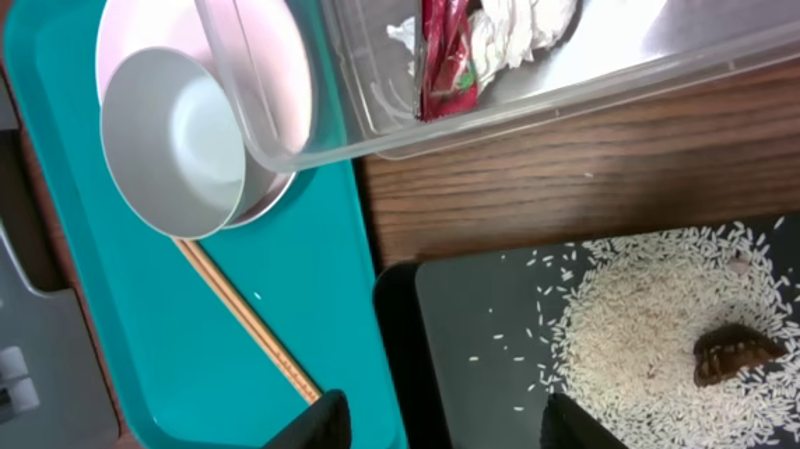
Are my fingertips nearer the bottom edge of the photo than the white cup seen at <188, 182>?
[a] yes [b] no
[a] yes
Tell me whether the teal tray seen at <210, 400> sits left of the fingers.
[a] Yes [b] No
[a] Yes
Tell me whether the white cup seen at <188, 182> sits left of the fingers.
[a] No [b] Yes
[b] Yes
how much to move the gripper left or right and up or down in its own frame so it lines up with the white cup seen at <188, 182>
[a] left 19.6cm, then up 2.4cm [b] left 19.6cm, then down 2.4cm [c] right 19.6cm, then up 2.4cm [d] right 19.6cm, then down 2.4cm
[b] left 19.6cm, then down 2.4cm
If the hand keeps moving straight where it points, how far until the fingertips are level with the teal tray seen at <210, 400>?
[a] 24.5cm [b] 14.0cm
[a] 24.5cm
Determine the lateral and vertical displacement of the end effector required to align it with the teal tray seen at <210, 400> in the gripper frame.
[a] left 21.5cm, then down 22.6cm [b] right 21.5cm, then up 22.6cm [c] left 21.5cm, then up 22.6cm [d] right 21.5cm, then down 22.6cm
[a] left 21.5cm, then down 22.6cm
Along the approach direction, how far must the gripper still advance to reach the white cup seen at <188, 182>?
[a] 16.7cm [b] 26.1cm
[b] 26.1cm
